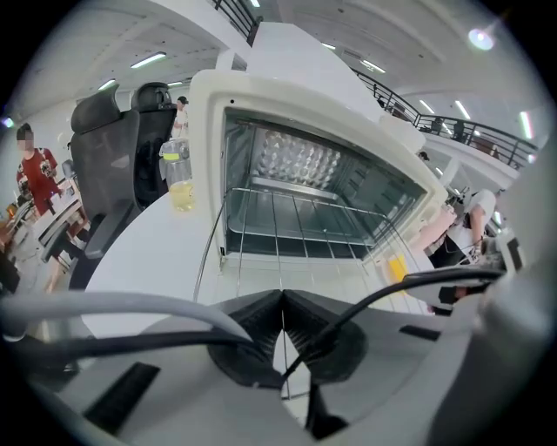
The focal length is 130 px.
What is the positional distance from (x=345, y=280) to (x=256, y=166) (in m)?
0.377

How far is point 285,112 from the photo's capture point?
3.47 inches

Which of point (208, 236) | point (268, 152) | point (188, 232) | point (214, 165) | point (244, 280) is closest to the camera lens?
point (214, 165)

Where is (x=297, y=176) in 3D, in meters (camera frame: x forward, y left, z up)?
(0.390, -0.053, 0.147)

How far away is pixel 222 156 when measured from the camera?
0.369 feet

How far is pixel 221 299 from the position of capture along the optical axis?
17.9 centimetres

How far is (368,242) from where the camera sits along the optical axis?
10.77 inches

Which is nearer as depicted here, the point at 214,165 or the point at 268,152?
the point at 214,165

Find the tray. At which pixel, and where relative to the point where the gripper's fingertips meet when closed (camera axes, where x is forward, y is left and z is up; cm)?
[288, 246], offset (15.4, -0.9, 0.6)

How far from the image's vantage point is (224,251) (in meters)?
0.210

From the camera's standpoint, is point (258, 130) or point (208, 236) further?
point (258, 130)

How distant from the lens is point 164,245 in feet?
0.721

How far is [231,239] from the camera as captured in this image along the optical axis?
22.0 cm

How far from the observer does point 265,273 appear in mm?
228

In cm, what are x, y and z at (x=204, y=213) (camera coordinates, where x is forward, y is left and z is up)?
(14.5, 9.0, 1.2)

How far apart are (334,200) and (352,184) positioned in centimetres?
7.8

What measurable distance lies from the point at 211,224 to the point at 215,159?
0.082 meters

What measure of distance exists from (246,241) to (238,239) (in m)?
0.017
